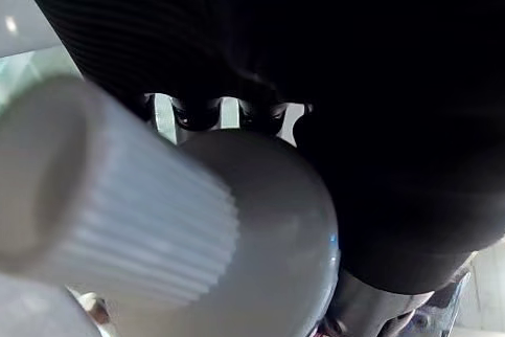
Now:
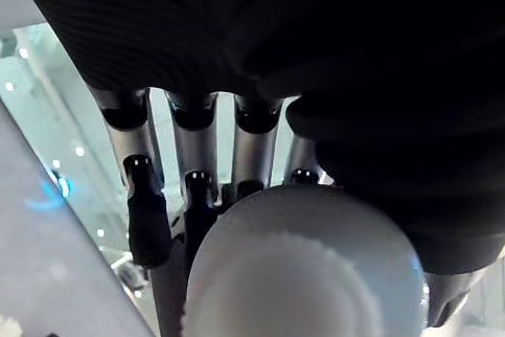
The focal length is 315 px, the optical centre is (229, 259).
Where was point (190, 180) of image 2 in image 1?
moved
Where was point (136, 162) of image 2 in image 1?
moved
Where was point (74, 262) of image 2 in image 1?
[41, 303]
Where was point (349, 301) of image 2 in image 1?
moved
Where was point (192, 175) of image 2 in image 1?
moved
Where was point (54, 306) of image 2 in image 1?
out of view
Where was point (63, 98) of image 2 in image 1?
hidden
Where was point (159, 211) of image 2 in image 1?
moved
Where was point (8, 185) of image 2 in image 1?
out of view
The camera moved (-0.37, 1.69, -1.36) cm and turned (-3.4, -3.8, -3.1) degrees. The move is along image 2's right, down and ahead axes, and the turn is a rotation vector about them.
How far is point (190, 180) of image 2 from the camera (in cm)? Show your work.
Match in image 1: it moved, so can't triangulate
Depth by eye ≈ 16.1 cm
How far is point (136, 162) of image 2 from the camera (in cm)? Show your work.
Match in image 1: it moved, so can't triangulate
Depth by eye ≈ 14.8 cm
